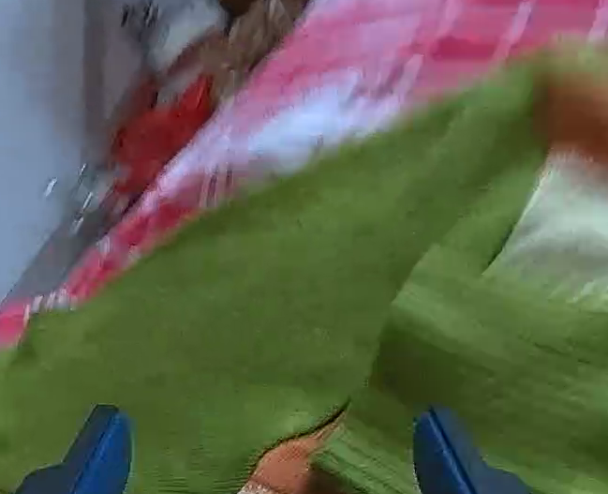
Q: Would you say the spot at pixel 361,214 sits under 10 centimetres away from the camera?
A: nope
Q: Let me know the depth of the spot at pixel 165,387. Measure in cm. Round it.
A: 22 centimetres
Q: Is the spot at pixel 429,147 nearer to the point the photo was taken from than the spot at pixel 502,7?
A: yep
